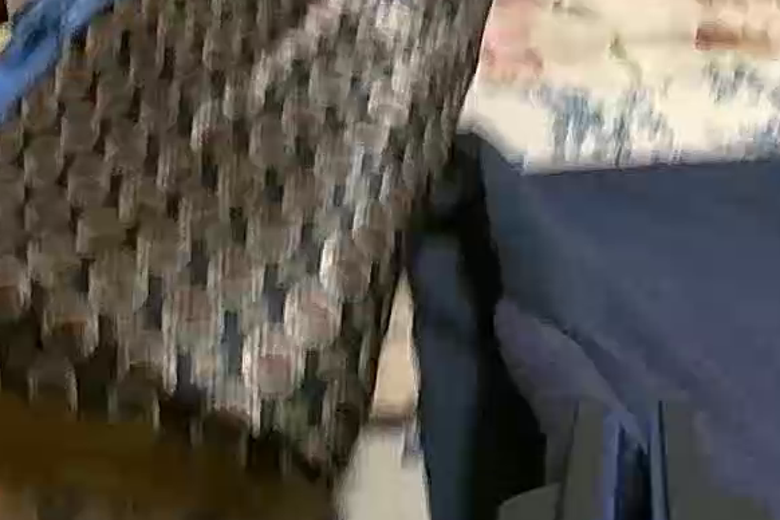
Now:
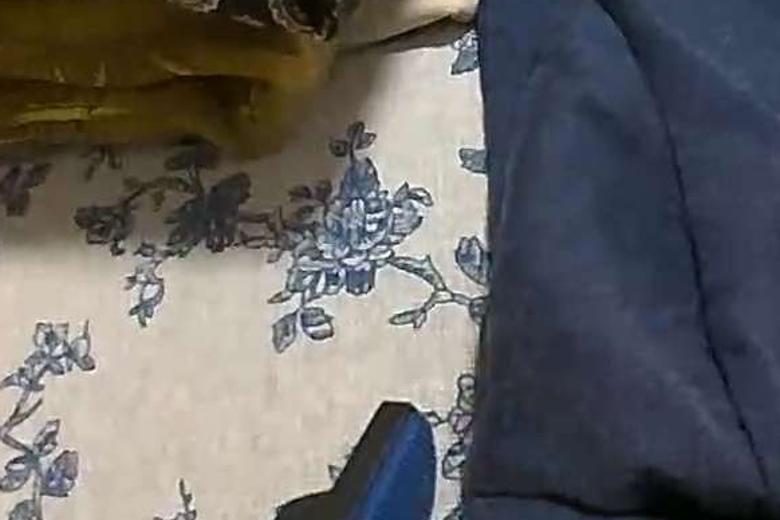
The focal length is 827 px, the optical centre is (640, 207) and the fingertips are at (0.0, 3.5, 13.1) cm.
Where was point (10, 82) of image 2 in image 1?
[47, 444]
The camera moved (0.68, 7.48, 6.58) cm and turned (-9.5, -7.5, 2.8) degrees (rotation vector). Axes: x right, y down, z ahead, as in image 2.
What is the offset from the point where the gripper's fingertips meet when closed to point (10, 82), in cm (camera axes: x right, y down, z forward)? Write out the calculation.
Same point in image 1: (47, 444)
Lens distortion: too large to triangulate
Estimated depth: about 15.4 cm
Right of the camera: about -15.1 cm
Down from the camera: about -3.0 cm
From the fingertips = (right, down, depth) - fingertips = (-15.1, -3.0, 15.4) - (0.0, 3.5, 13.1) = (-15.1, -6.5, 2.3) cm
Would closing now pinch that exact spot? no
